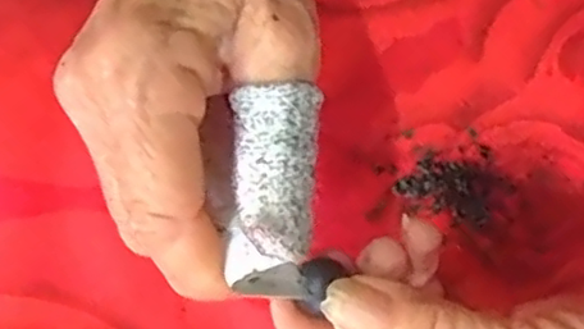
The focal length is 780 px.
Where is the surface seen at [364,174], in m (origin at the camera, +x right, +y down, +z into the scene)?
(0.024, 0.004, 0.264)

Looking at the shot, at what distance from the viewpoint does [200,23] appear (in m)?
0.195

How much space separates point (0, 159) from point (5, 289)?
44mm

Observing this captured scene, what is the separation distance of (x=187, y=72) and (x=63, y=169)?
0.283 ft

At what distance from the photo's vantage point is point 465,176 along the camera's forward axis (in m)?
0.263

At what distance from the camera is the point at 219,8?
0.198 meters

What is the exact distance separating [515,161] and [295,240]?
10.3cm

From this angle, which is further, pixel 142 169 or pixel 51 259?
pixel 51 259

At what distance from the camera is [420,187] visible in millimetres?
262

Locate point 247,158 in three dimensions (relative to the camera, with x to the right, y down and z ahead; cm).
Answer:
(-1.1, -0.2, 19.8)

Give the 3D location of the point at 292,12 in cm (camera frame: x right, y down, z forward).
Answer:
(0.0, -3.9, 20.3)

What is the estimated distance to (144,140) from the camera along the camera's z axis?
18.8 centimetres

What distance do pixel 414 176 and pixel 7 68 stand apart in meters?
0.145

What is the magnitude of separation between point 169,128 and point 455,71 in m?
0.117

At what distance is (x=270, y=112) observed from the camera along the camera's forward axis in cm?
19.8

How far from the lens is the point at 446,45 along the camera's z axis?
0.268m

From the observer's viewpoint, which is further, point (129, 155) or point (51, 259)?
point (51, 259)

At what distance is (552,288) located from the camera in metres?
0.258

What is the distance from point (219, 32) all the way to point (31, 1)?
0.109 meters

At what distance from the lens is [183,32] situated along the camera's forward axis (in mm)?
192
